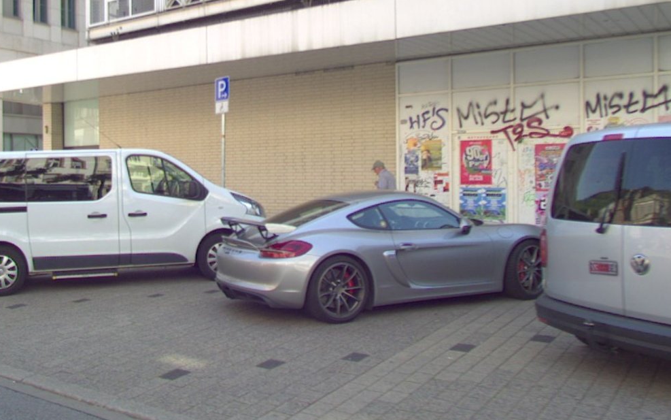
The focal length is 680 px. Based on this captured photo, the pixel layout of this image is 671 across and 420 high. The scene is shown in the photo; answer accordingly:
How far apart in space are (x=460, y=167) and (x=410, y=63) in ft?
7.51

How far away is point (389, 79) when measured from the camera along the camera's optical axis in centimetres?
1453

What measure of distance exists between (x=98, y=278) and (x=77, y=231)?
694 mm

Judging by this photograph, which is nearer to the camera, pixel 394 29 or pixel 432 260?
pixel 432 260

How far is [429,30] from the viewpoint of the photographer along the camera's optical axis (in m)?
11.3

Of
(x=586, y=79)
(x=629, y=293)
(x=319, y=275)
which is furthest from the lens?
(x=586, y=79)

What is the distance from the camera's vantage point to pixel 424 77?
46.4 ft

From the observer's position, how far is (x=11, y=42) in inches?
1365

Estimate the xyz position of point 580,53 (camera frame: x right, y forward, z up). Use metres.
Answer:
(4.21, 12.88, 2.68)

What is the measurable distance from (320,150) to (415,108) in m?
2.32

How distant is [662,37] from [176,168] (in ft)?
27.4

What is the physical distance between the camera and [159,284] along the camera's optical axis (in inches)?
372

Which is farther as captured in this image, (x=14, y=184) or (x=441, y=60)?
(x=441, y=60)

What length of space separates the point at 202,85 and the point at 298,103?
285 cm

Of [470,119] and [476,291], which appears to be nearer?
[476,291]

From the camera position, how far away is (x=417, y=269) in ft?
24.5

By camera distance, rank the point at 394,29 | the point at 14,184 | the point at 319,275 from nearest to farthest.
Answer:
the point at 319,275
the point at 14,184
the point at 394,29

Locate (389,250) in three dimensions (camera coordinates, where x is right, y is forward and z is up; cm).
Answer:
(53, 724, -40)

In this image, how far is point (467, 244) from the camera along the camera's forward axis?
308 inches

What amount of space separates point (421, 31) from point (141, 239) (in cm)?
561

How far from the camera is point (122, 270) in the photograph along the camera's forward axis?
913 centimetres

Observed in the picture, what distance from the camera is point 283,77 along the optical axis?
15676 mm

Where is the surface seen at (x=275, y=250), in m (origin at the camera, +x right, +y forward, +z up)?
(-0.62, 7.06, -0.41)
